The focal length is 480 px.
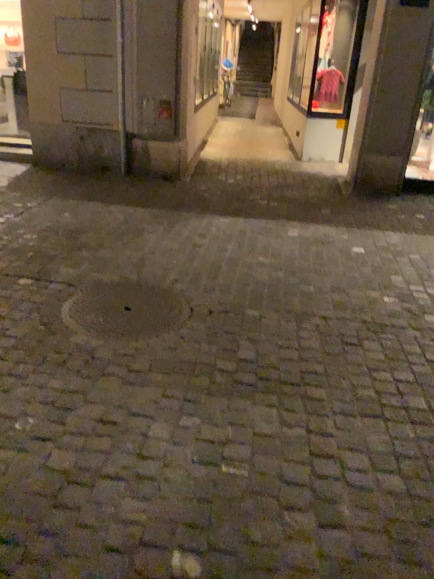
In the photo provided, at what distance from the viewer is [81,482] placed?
61.1 inches

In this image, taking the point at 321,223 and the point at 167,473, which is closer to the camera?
the point at 167,473

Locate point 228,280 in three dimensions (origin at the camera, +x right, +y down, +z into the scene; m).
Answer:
(0.08, -0.02, 3.21)

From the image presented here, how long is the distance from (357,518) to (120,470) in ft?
2.57

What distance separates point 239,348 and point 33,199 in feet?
10.2

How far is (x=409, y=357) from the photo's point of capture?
246 centimetres

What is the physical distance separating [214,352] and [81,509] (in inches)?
41.4

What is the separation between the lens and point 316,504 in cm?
155

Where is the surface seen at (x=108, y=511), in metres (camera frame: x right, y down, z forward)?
(-0.33, 0.69, 1.46)

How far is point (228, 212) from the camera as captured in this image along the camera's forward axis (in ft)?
15.0

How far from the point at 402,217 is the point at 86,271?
10.6 ft

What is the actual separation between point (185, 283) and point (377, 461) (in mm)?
1736

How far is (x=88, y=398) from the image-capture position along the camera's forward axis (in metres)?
1.96

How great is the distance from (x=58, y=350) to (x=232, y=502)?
1162 millimetres

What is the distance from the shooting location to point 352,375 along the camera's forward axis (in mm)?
2270

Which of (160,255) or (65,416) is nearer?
(65,416)

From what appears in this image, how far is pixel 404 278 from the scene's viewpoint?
342cm

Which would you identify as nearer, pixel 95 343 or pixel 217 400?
pixel 217 400

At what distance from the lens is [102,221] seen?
13.5ft

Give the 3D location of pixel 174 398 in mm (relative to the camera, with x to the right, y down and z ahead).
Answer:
(-177, 482, 2006)

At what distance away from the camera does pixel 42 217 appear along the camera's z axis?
414cm

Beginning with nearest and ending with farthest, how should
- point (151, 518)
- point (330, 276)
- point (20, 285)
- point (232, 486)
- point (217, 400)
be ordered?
point (151, 518) → point (232, 486) → point (217, 400) → point (20, 285) → point (330, 276)

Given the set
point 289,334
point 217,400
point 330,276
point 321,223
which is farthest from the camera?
point 321,223
